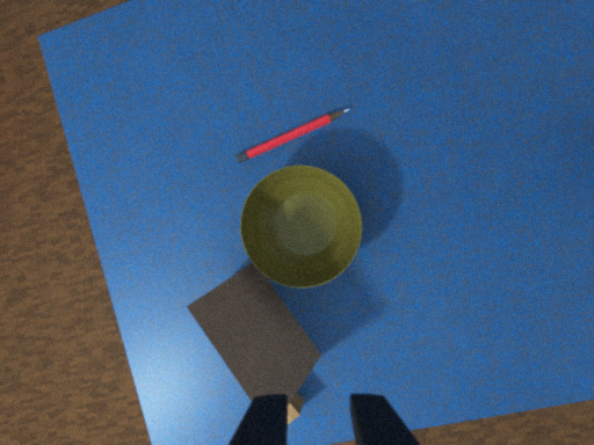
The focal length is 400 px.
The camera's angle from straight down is 9°.
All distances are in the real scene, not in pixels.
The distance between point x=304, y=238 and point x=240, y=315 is 12.0 centimeters.
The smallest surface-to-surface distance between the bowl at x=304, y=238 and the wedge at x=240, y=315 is 2.4 centimeters.
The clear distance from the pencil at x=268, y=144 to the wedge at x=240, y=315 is 12.2 centimeters.
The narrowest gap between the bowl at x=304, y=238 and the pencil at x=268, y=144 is 4.3 centimeters.
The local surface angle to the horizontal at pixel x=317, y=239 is 0°.
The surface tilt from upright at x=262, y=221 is 43°.
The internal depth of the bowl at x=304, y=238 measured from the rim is 4.7 centimeters.
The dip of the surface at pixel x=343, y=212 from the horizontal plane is 46°.
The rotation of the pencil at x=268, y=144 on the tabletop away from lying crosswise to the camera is 23°.
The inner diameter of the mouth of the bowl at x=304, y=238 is 13.2 centimeters.
